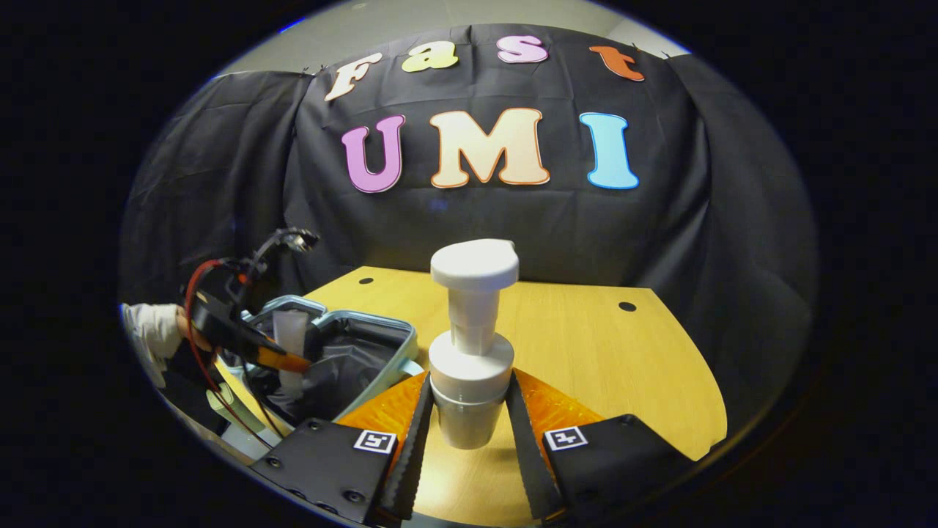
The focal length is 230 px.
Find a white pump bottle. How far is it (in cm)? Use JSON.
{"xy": [473, 266], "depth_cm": 8.4}
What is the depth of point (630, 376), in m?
0.323
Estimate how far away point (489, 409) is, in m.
0.110
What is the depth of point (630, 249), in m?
0.630
